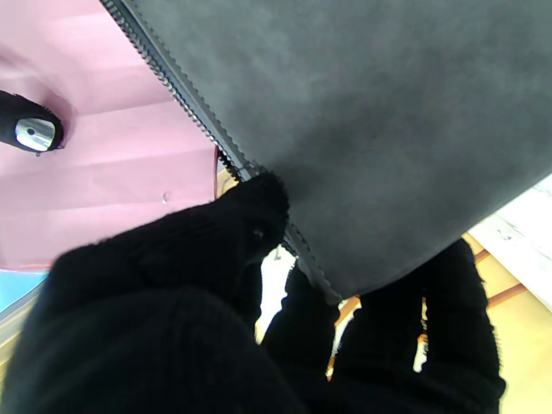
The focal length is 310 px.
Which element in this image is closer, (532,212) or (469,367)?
(469,367)

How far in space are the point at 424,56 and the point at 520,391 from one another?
497mm

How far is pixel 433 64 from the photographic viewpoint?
11.0cm

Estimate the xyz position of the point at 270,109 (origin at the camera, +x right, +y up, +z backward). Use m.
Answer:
(-0.002, 0.036, -0.118)

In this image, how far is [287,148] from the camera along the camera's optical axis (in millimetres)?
121

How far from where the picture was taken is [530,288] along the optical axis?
0.442 m

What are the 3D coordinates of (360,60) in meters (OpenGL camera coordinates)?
(0.030, 0.052, -0.111)

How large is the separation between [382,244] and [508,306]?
1.502 ft

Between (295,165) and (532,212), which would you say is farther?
(532,212)

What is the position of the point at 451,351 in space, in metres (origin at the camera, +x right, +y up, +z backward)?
(0.060, -0.050, -0.108)

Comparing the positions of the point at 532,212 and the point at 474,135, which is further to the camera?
the point at 532,212

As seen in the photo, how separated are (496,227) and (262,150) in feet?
1.314

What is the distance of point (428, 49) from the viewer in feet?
0.358

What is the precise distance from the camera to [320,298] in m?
0.127

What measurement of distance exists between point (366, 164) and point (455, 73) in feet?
0.140

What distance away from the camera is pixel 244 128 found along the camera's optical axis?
4.73 inches

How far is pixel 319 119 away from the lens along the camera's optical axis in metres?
0.118

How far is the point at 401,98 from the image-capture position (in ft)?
0.371

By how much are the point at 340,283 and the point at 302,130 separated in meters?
0.062

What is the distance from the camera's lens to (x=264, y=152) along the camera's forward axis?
0.122 meters
